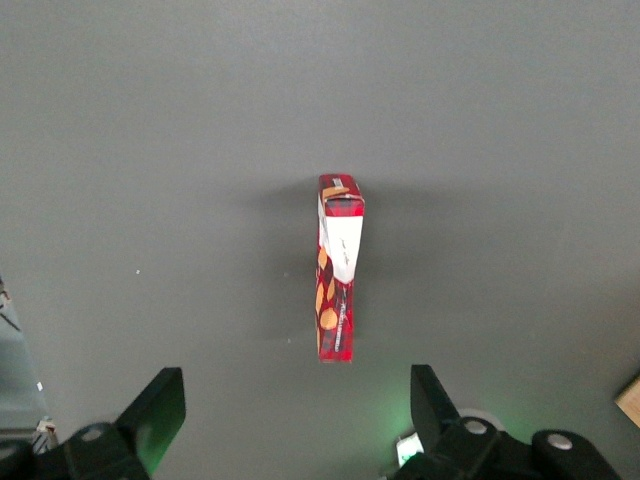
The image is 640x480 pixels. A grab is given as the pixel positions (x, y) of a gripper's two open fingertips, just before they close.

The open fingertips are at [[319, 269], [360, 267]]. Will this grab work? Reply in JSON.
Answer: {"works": true}

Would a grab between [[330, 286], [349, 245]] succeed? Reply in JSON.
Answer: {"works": false, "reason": "too_narrow"}

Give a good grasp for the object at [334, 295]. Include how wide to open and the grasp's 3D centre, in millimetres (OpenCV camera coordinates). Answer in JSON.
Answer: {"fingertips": [[318, 276], [359, 277]], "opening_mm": 50, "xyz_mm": [20, 38, 466]}

